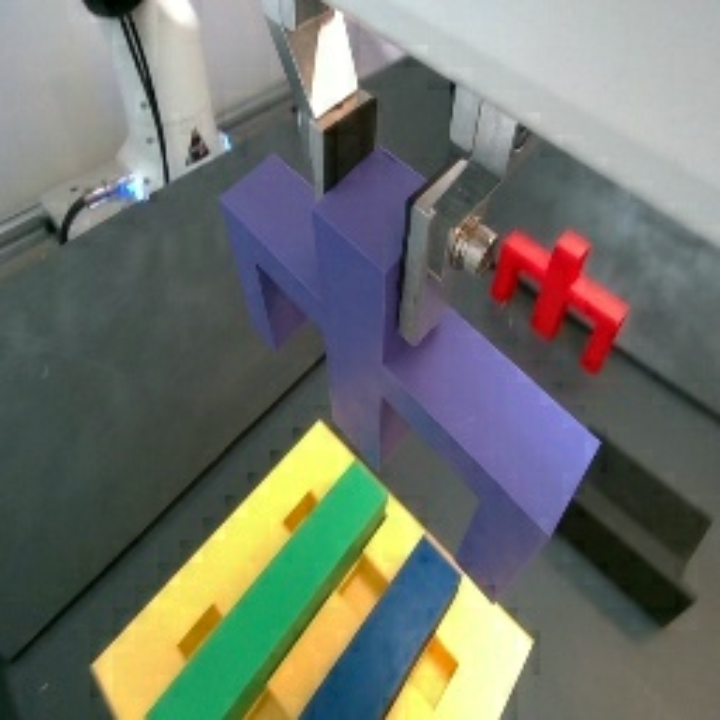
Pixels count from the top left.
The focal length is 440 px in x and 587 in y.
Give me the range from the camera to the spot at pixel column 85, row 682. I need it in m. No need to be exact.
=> 0.36 m
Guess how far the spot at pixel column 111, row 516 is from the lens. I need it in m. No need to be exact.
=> 0.40 m
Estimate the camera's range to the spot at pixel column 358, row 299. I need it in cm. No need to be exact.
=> 14 cm
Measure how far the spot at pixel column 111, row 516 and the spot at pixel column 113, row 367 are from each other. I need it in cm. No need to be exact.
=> 10 cm
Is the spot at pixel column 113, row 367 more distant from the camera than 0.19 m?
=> Yes
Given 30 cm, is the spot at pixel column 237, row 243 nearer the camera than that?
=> Yes
